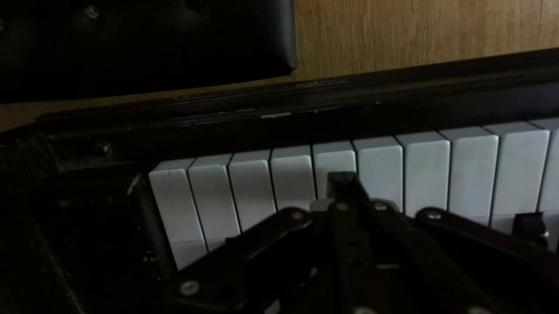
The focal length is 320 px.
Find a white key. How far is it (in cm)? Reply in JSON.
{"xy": [333, 161], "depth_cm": 16.9}
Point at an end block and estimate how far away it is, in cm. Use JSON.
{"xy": [96, 209], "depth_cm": 17.3}
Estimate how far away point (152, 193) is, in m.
0.18
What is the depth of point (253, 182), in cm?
17.6
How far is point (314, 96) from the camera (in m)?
0.19
